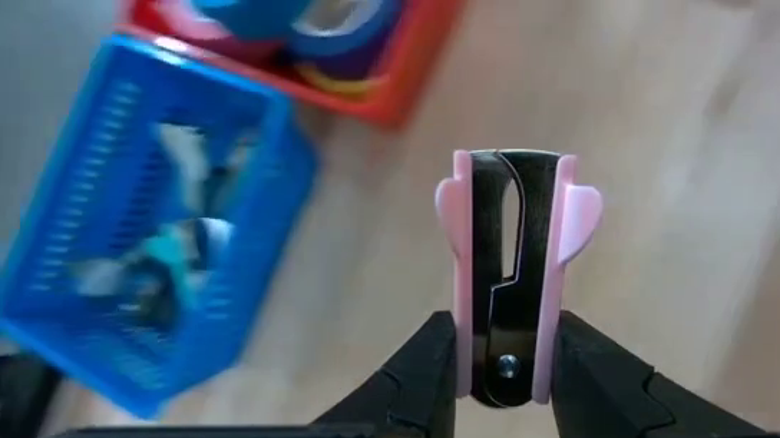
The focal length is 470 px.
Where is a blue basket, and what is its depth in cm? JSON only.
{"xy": [103, 201], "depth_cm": 24.8}
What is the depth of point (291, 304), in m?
0.25
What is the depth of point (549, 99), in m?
0.23
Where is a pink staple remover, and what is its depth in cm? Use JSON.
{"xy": [508, 299], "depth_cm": 9.4}
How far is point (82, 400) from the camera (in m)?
0.28
